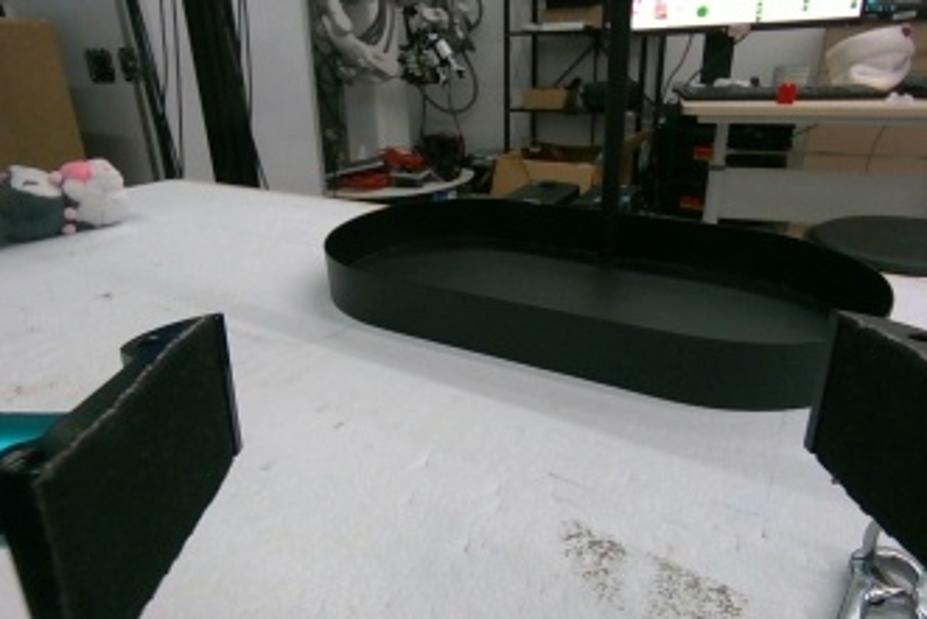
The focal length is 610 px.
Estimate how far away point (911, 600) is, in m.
0.149
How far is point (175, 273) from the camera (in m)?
0.406
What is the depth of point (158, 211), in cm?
56.7
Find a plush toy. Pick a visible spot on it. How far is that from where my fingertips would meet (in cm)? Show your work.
Where the fingertips would meet: pixel (505, 348), depth ≈ 11.2 cm
Plush toy: pixel (29, 205), depth ≈ 47.0 cm
Forward = object depth − fingertip depth = 47.0 − 11.2 = 35.8 cm
Right of the fingertips ≈ -34.1 cm
Down from the fingertips ≈ -8.9 cm
Distance = √(forward² + right² + down²) = √(35.8² + (-34.1)² + (-8.9)²) = 50.2 cm
